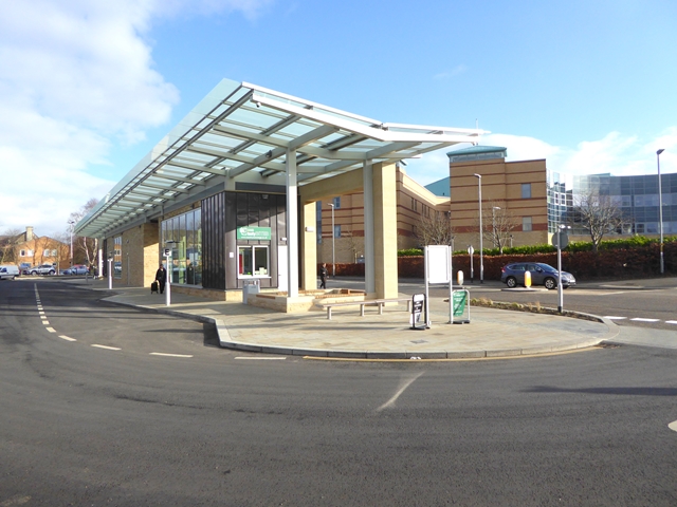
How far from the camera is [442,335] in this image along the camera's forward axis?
35.5ft

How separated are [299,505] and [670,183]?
73.6m

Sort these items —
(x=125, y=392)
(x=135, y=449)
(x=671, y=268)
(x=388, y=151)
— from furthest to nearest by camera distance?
(x=671, y=268) > (x=388, y=151) > (x=125, y=392) > (x=135, y=449)

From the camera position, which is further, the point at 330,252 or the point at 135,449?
the point at 330,252

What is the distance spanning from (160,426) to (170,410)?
585 millimetres

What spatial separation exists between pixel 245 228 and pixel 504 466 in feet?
61.0

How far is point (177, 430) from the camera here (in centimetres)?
495

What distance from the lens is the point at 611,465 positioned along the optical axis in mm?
3934

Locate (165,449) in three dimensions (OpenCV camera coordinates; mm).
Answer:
(-1569, 1780, 4410)

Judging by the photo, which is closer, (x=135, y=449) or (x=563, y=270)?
(x=135, y=449)

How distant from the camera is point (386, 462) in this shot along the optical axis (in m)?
4.07

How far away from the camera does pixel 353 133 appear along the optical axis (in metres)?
13.5

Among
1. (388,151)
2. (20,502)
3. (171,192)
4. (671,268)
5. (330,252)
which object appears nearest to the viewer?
(20,502)

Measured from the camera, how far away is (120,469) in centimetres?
397

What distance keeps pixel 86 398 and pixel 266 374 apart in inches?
98.7

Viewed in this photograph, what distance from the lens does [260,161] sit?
1791 centimetres

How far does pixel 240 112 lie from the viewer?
12914 millimetres

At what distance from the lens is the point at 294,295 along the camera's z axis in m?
16.0

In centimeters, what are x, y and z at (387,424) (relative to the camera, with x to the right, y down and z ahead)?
(51, 178, 508)

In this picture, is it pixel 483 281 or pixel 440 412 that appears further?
pixel 483 281

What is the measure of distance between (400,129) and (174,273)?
62.0 ft

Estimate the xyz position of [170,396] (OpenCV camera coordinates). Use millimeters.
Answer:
(-2166, 1851, 6281)

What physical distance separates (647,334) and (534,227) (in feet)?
147
